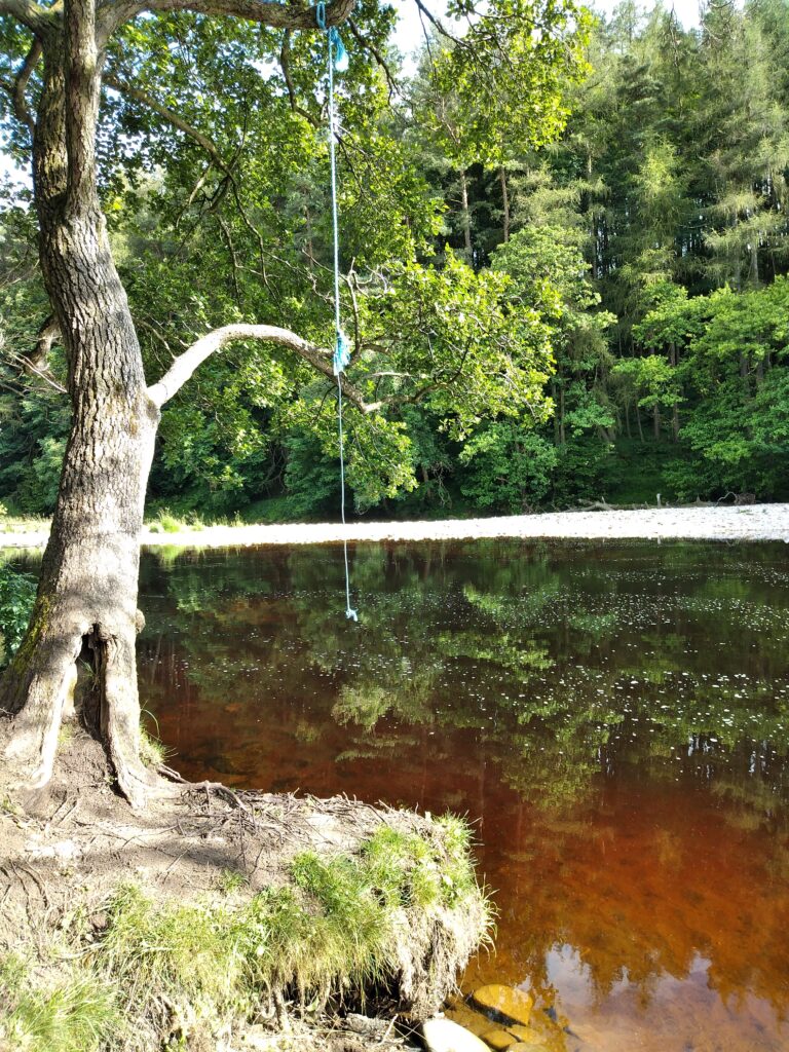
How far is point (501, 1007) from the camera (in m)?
2.84
